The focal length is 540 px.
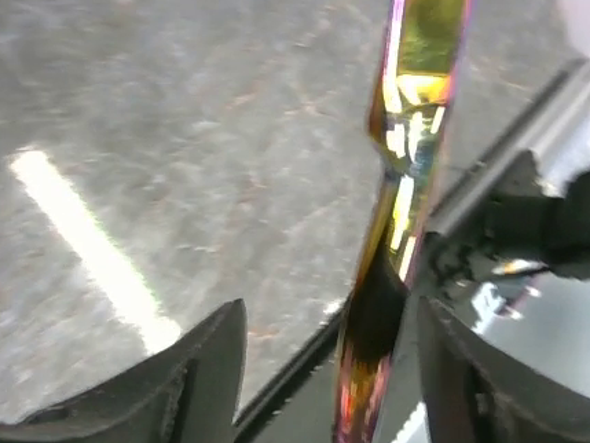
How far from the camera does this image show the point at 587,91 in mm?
659

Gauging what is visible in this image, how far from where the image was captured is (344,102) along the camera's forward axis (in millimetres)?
397

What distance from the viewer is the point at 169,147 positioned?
0.312m

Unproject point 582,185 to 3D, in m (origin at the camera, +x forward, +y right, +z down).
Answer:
(0.430, 0.239, -0.031)

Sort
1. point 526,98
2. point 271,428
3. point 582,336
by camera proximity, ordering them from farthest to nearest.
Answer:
point 582,336 → point 526,98 → point 271,428

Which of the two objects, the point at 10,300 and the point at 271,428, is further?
the point at 271,428

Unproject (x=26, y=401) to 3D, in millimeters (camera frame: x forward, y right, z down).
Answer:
(270, -131, 88)

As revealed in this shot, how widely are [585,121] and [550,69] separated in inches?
4.21

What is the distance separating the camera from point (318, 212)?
15.13 inches

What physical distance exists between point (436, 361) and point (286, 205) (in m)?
0.252

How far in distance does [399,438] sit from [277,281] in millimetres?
200

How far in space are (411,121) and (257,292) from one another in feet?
0.874

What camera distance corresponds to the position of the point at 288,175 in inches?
14.42

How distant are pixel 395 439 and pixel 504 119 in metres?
0.331

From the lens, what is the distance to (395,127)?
3.99 inches

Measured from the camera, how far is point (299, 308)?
0.378 m

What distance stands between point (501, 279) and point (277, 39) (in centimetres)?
34.0

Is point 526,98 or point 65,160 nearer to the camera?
point 65,160

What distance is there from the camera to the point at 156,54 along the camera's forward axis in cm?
30.4

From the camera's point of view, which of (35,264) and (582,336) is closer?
(35,264)

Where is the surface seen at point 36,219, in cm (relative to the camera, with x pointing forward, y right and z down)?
(26.9, -12.4, -0.1)

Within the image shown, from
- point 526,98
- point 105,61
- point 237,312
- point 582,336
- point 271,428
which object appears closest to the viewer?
point 237,312

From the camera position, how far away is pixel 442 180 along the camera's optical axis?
0.477m
